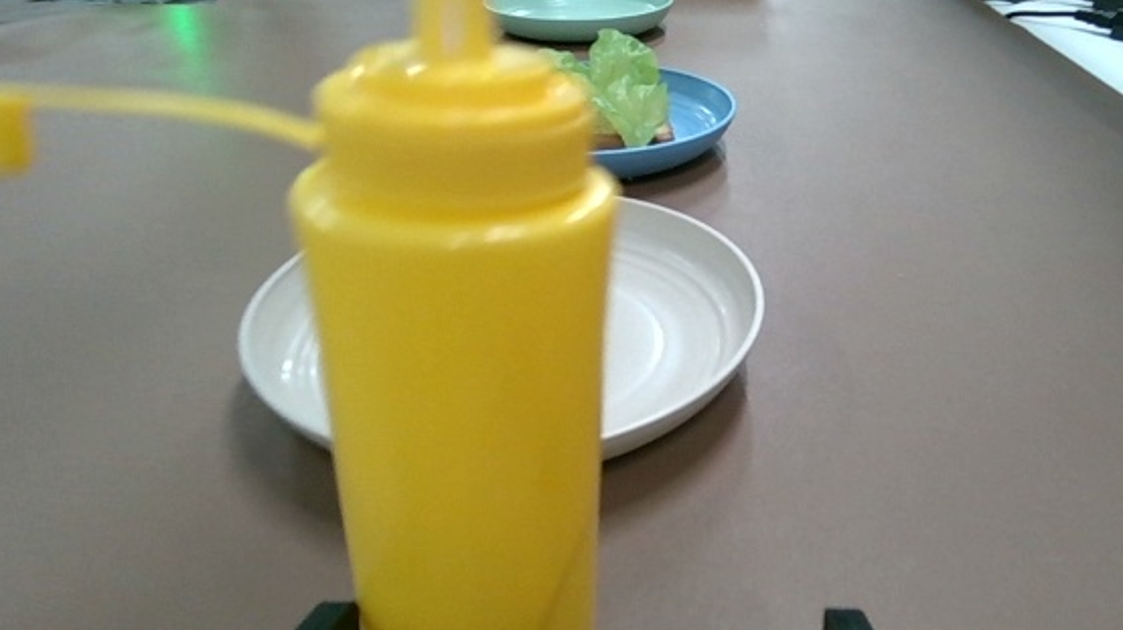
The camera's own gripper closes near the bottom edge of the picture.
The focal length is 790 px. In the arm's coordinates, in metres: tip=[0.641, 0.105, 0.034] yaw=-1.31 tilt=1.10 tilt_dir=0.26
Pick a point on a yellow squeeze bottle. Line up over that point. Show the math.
Yellow squeeze bottle: pixel (457, 438)
Spot straight below the gripper: (600, 624)
Gap right in the picture ≈ -0.017 m
Gap up in the picture ≈ -0.018 m (measured parallel to the ground, though from here the point appears above the landing spot)
Picture right, in the arm's axes = (cos(yaw), sin(yaw)) = (cos(-1.31), sin(-1.31)) = (0.258, -0.966)
Picture up, in the arm's axes = (-sin(yaw), cos(yaw)) = (0.966, 0.258)
Move = gap right × picture right + gap up × picture up = -0.017 × (0.258, -0.966) + (-0.018) × (0.966, 0.258) = (-0.022, 0.012) m
Target = tip + move = (0.641, 0.105) + (-0.022, 0.012) = (0.619, 0.117) m
Distance to move = √((-0.022)² + 0.012²) = 0.025 m
Lined up before the move (within 0.02 m)? 0.025 ≥ 0.02, so no
